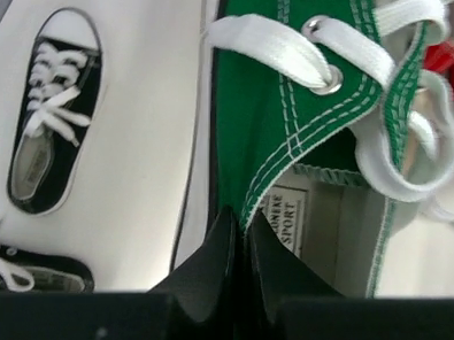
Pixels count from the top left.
**Which side of the green white-laced sneaker near <324, 17>, right or left in the camera view, faces away from the black sneaker near <63, 75>?**
right

**If this photo were mirrored top-to-bottom, would the green white-laced sneaker near <324, 17> appear on the left or right of the black sneaker near <63, 75>?**
right

**If the two were slid sideways, each keeping its distance from the camera, until they overlapped in the picture, which of the black sneaker near <63, 75> or the green white-laced sneaker near <324, 17> would be on top?**
the green white-laced sneaker

